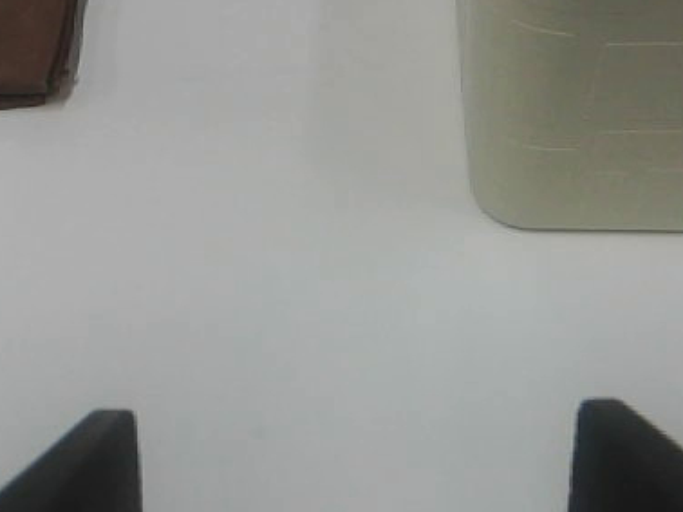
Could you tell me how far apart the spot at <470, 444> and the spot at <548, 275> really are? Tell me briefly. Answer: Somewhere around 0.102 m.
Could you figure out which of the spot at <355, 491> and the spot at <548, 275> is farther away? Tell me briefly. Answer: The spot at <548, 275>.
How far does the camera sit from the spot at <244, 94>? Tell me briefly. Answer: I'd estimate 0.534 m.
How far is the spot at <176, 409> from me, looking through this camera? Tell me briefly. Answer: Approximately 0.406 m.
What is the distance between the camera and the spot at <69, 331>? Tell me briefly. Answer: The camera is 0.432 m from the spot at <69, 331>.
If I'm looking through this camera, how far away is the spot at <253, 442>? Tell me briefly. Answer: It's roughly 0.396 m from the lens.
